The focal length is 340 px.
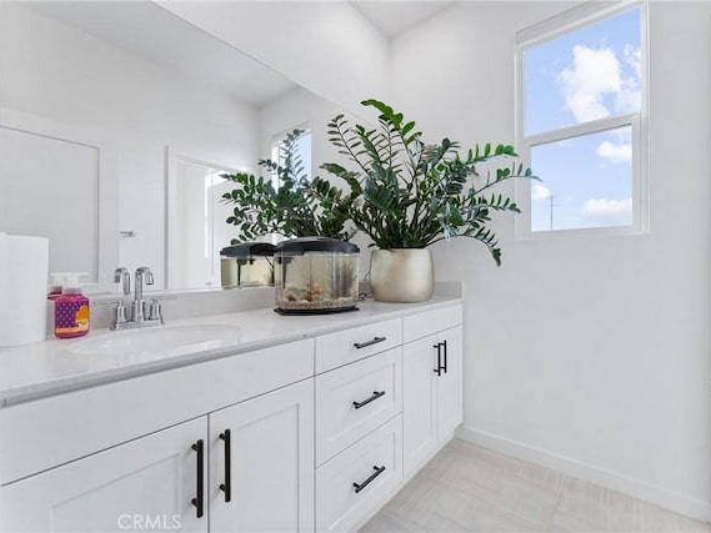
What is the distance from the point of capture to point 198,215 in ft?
4.54

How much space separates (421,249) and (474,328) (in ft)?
1.94

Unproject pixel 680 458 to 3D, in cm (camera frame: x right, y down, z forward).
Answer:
(136, 81, 138)

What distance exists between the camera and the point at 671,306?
139 centimetres

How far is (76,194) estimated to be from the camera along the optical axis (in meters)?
1.08

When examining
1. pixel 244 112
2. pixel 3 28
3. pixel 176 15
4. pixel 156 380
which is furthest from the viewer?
pixel 244 112

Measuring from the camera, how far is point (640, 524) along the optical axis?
1.33 m

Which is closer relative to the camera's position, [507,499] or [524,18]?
[507,499]

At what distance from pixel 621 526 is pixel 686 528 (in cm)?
25

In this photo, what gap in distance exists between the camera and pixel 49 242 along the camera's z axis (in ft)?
3.33

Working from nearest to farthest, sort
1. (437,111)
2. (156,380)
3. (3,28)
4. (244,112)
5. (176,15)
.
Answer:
(156,380) → (3,28) → (176,15) → (244,112) → (437,111)

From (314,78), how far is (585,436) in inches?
90.2

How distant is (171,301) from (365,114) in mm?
1634

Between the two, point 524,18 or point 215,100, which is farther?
point 524,18

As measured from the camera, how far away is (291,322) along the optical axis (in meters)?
1.18

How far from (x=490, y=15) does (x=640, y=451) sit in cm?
233

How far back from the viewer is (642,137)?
1.46 metres

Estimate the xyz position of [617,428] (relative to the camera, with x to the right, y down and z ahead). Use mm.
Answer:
(1202, 743, 1514)

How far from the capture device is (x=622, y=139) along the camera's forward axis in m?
1.53

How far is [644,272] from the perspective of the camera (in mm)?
1441

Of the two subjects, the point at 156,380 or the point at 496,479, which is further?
the point at 496,479

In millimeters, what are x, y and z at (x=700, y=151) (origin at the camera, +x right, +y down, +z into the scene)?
(1382, -460, 1317)

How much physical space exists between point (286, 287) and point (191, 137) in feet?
2.32
